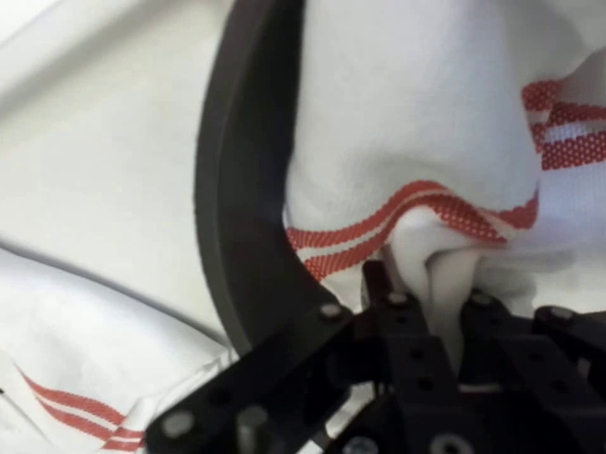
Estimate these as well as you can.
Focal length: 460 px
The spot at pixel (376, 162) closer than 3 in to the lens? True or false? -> False
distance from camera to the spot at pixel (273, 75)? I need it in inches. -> 5.1
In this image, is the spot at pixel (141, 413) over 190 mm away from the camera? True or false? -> True
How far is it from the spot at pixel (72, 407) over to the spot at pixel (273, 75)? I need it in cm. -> 27.6
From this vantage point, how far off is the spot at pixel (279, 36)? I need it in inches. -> 4.7
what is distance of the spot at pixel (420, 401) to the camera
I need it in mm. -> 83
